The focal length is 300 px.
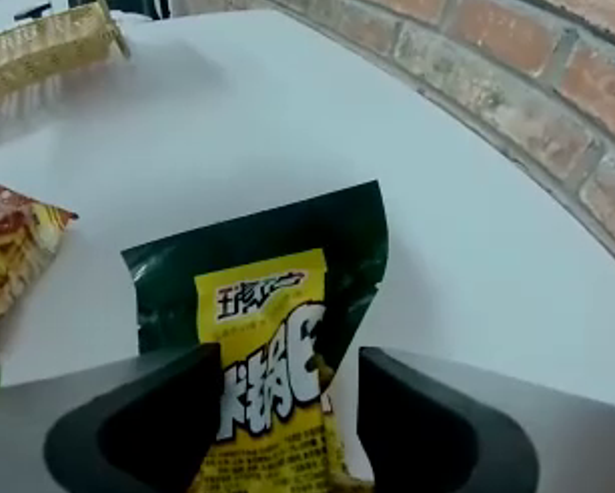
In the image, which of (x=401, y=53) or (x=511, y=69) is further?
(x=401, y=53)

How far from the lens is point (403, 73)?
317 mm

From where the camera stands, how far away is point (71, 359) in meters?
0.118

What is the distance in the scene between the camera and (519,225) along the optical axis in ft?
0.657

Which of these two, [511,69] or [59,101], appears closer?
[511,69]

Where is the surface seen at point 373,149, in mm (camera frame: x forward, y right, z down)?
(233, 54, -77)

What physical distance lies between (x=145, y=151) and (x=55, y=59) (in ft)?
0.497

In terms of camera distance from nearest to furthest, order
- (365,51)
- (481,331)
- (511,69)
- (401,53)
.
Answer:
1. (481,331)
2. (511,69)
3. (401,53)
4. (365,51)

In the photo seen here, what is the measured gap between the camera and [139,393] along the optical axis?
64mm

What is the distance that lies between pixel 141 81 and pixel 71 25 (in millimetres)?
232

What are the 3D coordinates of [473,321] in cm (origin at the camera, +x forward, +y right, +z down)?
(15.4, 8.9, 4.2)

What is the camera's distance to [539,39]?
178mm

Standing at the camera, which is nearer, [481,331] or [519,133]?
[481,331]

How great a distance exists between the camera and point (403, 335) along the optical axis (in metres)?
0.146

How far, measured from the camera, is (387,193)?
0.204 m

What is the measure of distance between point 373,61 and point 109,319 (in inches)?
15.72

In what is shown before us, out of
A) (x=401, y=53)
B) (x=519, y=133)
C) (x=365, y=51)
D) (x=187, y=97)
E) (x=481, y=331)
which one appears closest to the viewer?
(x=481, y=331)

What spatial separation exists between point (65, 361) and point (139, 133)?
7.19 inches

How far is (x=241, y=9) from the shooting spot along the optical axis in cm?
65.0

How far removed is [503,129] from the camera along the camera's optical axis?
0.243 metres

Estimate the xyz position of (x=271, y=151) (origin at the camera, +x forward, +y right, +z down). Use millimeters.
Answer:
(218, -27, -71)

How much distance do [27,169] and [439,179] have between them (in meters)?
0.328

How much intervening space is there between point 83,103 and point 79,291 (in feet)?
0.737
